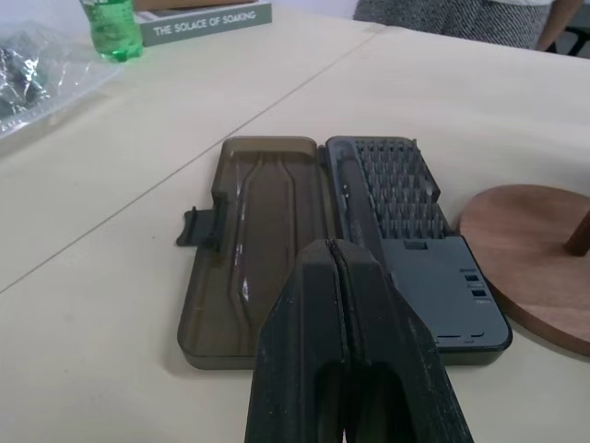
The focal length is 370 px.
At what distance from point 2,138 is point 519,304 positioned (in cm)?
40.6

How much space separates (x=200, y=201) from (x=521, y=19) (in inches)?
31.24

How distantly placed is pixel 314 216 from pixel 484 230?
0.113m

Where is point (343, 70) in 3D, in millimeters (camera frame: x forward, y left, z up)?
(475, -63, 204)

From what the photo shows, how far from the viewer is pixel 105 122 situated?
355mm

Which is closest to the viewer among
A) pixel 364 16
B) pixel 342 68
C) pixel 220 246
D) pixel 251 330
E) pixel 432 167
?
pixel 251 330

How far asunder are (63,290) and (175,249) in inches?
2.61

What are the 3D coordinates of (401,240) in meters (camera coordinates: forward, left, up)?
(0.222, -0.065, -0.009)

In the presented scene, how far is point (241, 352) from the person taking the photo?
17.7cm

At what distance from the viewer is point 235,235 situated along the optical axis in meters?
0.238

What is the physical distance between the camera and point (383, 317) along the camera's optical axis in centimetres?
6.4

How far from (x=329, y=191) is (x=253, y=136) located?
0.320ft

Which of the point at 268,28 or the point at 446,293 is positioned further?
the point at 268,28

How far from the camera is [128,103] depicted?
385 mm

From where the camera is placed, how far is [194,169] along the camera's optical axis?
299 millimetres

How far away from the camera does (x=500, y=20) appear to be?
2.352ft

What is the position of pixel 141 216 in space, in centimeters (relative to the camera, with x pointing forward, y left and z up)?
(25.5, 10.8, 0.6)

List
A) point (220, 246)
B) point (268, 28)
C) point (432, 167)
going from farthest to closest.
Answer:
1. point (268, 28)
2. point (432, 167)
3. point (220, 246)

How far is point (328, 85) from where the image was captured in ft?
1.425

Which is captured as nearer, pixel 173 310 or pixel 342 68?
pixel 173 310

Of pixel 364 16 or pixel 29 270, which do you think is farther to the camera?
pixel 364 16

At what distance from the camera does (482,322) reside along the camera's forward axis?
0.597 feet

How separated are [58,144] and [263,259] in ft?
0.783
